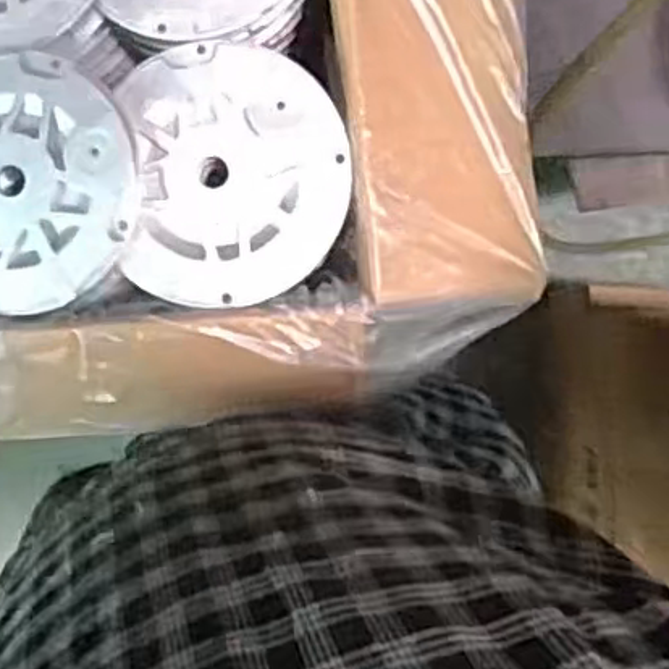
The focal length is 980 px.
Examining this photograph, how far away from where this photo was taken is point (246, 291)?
0.51 m

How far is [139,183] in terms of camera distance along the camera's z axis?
1.621 ft

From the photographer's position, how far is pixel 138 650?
1.016 ft

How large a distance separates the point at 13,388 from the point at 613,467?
25.31 inches

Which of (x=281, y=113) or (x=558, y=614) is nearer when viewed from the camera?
(x=558, y=614)

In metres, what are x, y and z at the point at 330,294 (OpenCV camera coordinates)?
(-0.003, -0.021, 0.498)

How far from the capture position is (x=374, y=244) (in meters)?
0.50

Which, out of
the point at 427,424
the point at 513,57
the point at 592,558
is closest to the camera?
the point at 592,558

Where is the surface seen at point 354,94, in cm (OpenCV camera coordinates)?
(1.1, -12.4, 49.9)

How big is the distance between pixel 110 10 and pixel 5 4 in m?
0.06

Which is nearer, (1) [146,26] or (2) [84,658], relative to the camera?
(2) [84,658]

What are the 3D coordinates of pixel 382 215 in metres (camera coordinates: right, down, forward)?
(0.024, -0.061, 0.500)

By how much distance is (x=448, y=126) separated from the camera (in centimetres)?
52.7

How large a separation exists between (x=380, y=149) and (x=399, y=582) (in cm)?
25.9

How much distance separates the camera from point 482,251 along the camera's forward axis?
53.6 cm

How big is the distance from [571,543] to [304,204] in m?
0.20

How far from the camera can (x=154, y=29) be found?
19.68 inches

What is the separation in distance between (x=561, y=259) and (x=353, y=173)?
36.77 inches

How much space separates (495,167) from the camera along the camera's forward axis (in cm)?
54.0

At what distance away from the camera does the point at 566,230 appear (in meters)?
1.41

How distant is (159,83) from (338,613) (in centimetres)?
30.0

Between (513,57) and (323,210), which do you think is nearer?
(323,210)

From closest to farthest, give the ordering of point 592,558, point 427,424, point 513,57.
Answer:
point 592,558 → point 513,57 → point 427,424
